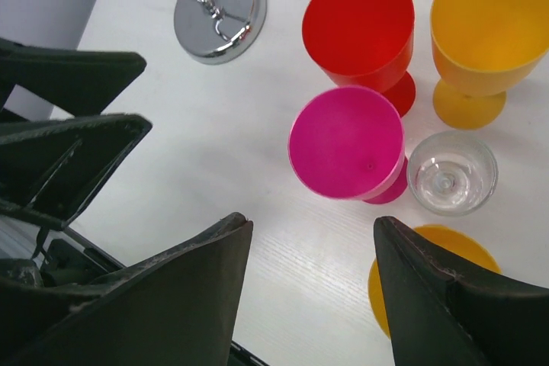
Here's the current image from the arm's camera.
> Is the yellow goblet @ (496, 36) to the gripper's left or to its right?
The yellow goblet @ (496, 36)? right.
> Are you pointing at the pink cup @ (347, 133) closely enough that the miss is under 5 cm? Yes or no?
No.
> How much does the wrist need to advance for the fingertips to be even with the red cup @ (356, 30) in centimetres?
About 17.7 cm, forward only.
> How far past the fingertips, in the pointing direction, is the yellow goblet @ (496, 36) in centimetres?
Estimated 17.5 cm.
